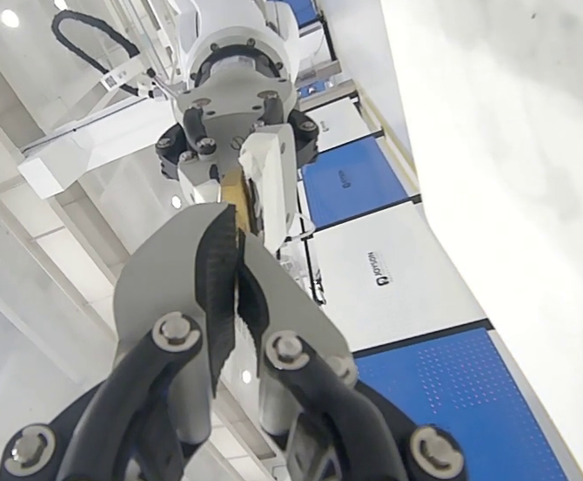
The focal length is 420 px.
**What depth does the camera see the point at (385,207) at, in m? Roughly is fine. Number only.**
3.8

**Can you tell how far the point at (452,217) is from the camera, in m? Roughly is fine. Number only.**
0.6

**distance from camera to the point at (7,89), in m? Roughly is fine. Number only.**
3.8

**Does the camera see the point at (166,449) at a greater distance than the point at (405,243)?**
no

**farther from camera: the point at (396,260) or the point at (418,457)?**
point at (396,260)

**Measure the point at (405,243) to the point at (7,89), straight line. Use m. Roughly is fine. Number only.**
4.0

